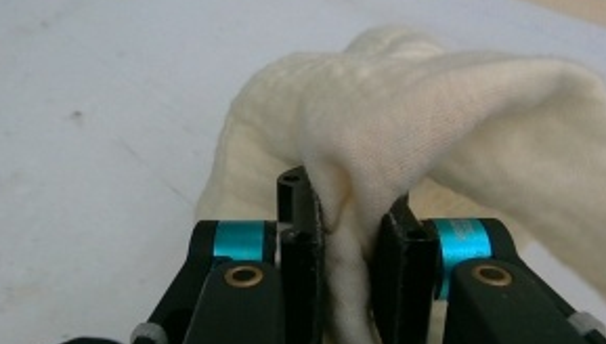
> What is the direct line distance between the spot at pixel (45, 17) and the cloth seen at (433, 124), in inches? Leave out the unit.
14.0
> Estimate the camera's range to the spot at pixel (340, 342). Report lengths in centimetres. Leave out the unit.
9.1
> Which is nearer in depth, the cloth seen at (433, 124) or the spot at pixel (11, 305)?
cloth seen at (433, 124)
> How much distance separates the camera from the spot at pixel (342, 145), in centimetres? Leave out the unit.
9.4
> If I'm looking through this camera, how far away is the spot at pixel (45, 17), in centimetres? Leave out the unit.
34.8
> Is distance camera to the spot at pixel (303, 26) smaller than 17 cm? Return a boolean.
False
